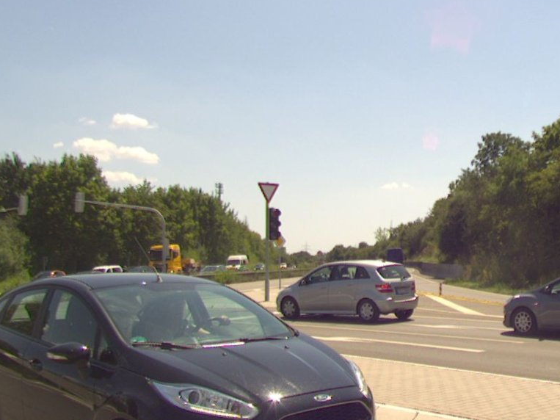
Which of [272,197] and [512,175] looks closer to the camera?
[272,197]

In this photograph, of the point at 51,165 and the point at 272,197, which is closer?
the point at 272,197

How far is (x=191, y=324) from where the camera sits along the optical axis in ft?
19.2

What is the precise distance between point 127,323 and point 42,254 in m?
69.9

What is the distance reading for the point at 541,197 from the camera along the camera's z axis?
4245cm

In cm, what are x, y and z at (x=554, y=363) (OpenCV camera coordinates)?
(415, 225, 1048)

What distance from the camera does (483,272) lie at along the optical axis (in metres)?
45.7

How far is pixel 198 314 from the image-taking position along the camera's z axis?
645cm

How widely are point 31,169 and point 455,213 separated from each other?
46674 millimetres

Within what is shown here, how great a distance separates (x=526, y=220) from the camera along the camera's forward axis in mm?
42327

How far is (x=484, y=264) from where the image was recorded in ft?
155

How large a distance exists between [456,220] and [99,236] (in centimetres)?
3629

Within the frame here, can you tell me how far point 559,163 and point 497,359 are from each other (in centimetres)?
2899

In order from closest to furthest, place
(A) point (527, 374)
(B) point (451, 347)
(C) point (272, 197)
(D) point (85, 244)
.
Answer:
1. (A) point (527, 374)
2. (B) point (451, 347)
3. (C) point (272, 197)
4. (D) point (85, 244)

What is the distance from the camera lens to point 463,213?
55654 mm

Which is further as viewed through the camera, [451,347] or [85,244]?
[85,244]

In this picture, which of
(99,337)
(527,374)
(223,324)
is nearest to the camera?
(223,324)

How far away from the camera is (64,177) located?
250ft

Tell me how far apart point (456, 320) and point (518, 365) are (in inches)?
344

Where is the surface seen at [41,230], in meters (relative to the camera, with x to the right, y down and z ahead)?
(-22.22, 2.09, 74.70)

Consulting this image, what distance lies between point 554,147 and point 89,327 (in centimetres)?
4052

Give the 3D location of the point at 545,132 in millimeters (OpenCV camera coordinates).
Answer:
(16461, -4716, 43707)

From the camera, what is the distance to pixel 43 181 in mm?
77002
